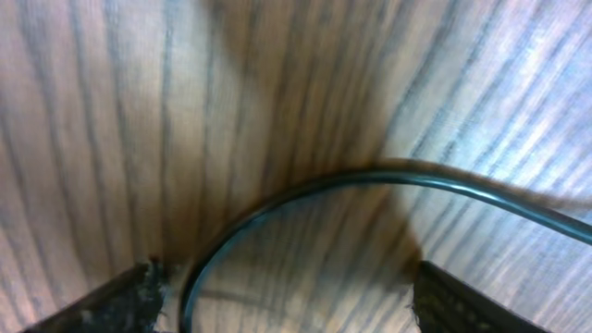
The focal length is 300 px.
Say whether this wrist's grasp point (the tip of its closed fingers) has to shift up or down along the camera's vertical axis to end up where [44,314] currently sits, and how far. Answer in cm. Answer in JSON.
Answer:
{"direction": "down", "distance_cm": 1.8}

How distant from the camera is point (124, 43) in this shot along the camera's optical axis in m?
0.069

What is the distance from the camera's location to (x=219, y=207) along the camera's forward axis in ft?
0.287

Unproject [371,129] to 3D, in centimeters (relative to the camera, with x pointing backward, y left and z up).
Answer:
(-7.8, -2.0, 0.9)

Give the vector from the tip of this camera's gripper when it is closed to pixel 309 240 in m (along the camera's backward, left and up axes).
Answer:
(0.002, -0.005, 0.011)

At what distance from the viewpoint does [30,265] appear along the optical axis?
0.097 metres

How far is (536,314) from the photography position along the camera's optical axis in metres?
0.109

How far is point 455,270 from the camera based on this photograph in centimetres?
9.9

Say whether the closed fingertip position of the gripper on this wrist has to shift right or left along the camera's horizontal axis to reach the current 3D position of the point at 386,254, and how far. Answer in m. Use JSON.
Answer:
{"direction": "right", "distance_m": 0.030}

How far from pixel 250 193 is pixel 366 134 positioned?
1.42 inches

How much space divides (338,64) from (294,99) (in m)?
0.013

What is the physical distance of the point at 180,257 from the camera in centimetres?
9.5

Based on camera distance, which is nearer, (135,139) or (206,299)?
(135,139)

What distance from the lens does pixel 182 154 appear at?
8.0cm

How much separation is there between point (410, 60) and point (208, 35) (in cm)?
4.7

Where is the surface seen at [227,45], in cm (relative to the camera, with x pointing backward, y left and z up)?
(-6.9, 1.5, 2.8)

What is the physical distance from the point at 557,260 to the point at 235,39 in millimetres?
120

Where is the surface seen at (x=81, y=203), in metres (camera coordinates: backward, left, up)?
(-0.087, 0.062, -0.011)

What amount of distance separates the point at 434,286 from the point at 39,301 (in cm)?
12.9

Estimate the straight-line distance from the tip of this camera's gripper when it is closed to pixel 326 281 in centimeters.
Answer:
1.3

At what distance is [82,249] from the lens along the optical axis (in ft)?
0.308

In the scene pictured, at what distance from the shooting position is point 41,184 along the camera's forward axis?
84mm

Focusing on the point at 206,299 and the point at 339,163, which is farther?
the point at 206,299

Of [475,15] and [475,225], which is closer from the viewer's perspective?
[475,15]
